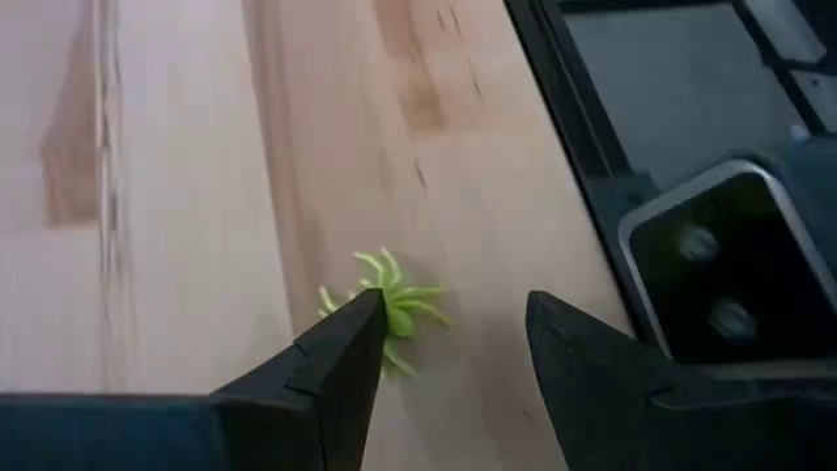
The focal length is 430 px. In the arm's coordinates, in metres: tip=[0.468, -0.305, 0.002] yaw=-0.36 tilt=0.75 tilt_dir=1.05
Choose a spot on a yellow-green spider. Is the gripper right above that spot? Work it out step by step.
Yellow-green spider: at (399, 308)
Going straight down, the gripper lands at: (455, 317)
Offset right in the picture: about -0.016 m
Offset up in the picture: about 0.002 m
Picture right, in the arm's axes = (cos(yaw), sin(yaw)) = (cos(-0.36), sin(-0.36)) = (0.936, -0.352)
Picture up, in the arm's axes = (-sin(yaw), cos(yaw)) = (0.352, 0.936)
Move = offset right * picture right + offset up * picture up = -0.016 * (0.936, -0.352) + 0.002 * (0.352, 0.936) = (-0.014, 0.008) m
Goal = tip + move = (0.468, -0.305) + (-0.014, 0.008) = (0.454, -0.297) m
Distance to move = sqrt((-0.014)^2 + 0.008^2) = 0.016 m
Lined up (within 0.02 m)? 0.016 < 0.02, so yes
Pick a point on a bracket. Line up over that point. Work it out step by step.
Bracket: at (713, 280)
Going straight down, the gripper lands at: (455, 317)
Offset right in the picture: about 0.057 m
Offset up in the picture: about 0.005 m
Picture right, in the arm's axes = (cos(yaw), sin(yaw)) = (cos(-0.36), sin(-0.36)) = (0.936, -0.352)
Picture up, in the arm's axes = (-sin(yaw), cos(yaw)) = (0.352, 0.936)
Move = offset right * picture right + offset up * picture up = 0.057 * (0.936, -0.352) + 0.005 * (0.352, 0.936) = (0.055, -0.015) m
Goal = tip + move = (0.468, -0.305) + (0.055, -0.015) = (0.523, -0.320) m
Distance to move = sqrt(0.055^2 + (-0.015)^2) = 0.057 m
Already lined up (within 0.02 m)? 0.057 >= 0.02, so no
